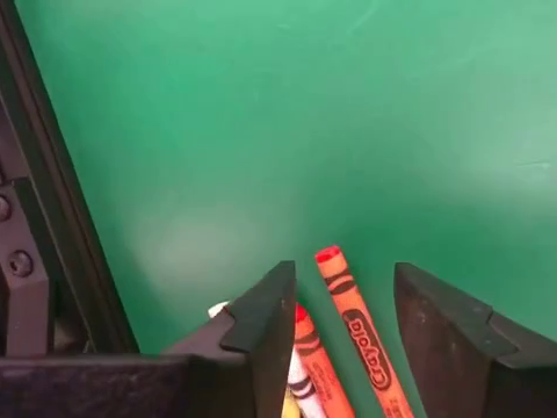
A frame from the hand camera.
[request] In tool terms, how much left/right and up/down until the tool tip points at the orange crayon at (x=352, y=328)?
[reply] Right by 0.002 m, down by 0.017 m
